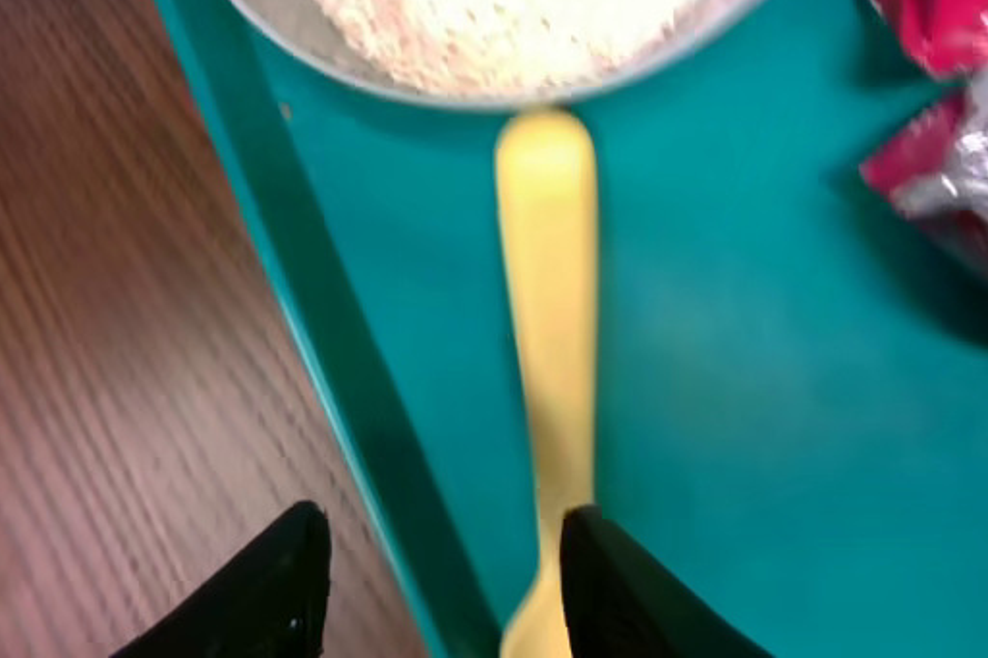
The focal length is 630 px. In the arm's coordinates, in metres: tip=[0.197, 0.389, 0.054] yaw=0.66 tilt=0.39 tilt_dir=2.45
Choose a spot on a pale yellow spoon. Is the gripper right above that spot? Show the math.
Pale yellow spoon: at (545, 311)
Where the gripper would land: (464, 437)
Error right in the image ≈ 0.019 m
Error up in the image ≈ 0.032 m
Image right, in the arm's axes = (cos(yaw), sin(yaw)) = (cos(0.66), sin(0.66)) = (0.790, 0.613)
Image up, in the arm's axes = (-sin(yaw), cos(yaw)) = (-0.613, 0.790)
Move = error right × image right + error up × image up = 0.019 × (0.790, 0.613) + 0.032 × (-0.613, 0.790) = (-0.005, 0.037) m
Target = tip + move = (0.197, 0.389) + (-0.005, 0.037) = (0.192, 0.426) m
Length of the move = √((-0.005)² + 0.037²) = 0.037 m
Lined up (within 0.02 m)? 0.037 ≥ 0.02, so no
